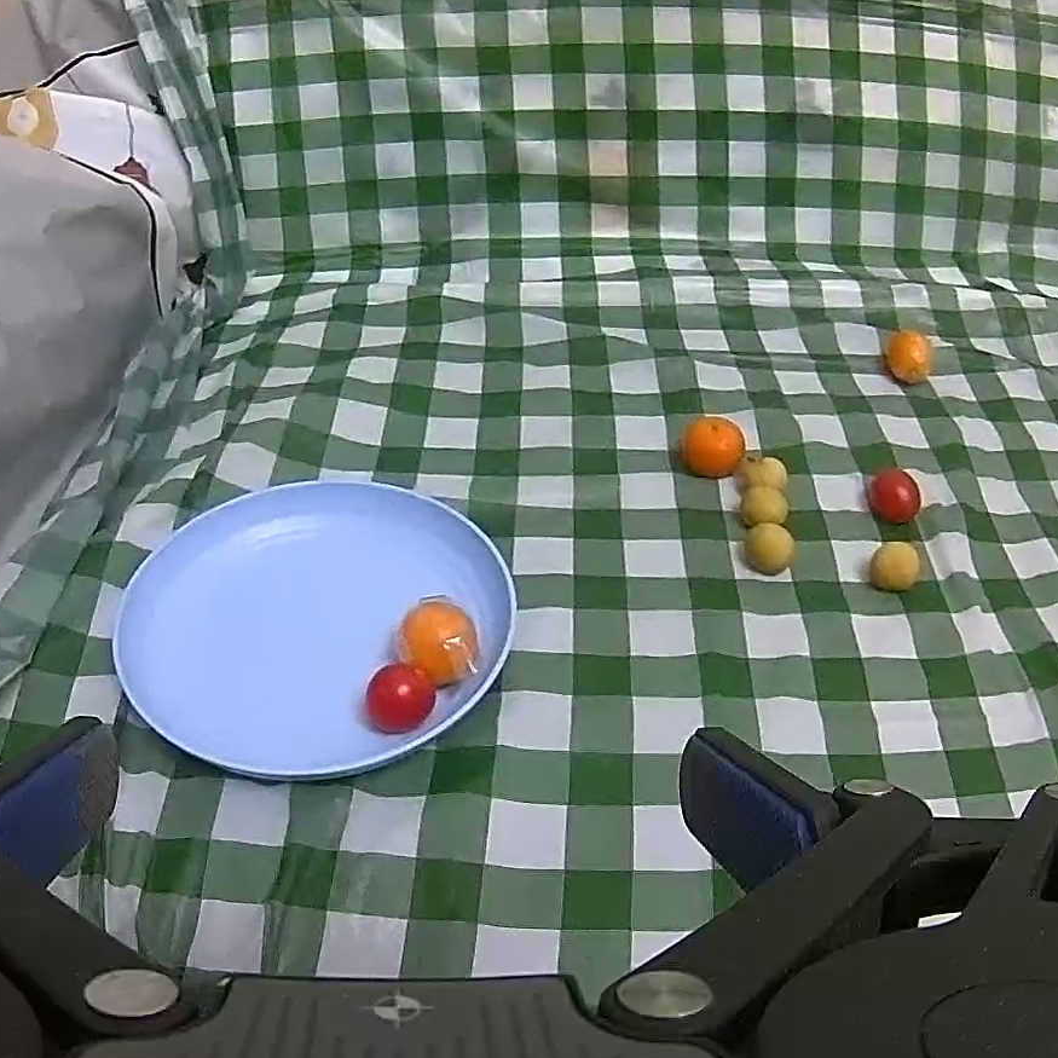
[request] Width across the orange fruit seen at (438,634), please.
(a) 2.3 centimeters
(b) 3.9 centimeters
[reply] b
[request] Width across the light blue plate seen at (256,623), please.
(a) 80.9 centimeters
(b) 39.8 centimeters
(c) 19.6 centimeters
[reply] c
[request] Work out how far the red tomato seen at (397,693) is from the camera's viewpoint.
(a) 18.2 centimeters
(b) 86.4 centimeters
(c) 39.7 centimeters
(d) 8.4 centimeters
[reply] c
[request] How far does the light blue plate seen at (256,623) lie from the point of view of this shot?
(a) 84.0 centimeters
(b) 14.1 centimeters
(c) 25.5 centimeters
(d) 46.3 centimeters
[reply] d
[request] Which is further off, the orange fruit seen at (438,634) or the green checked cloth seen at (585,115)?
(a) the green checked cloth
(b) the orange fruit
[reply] a
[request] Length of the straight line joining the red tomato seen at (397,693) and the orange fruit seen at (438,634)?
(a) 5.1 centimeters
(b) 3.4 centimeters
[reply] b
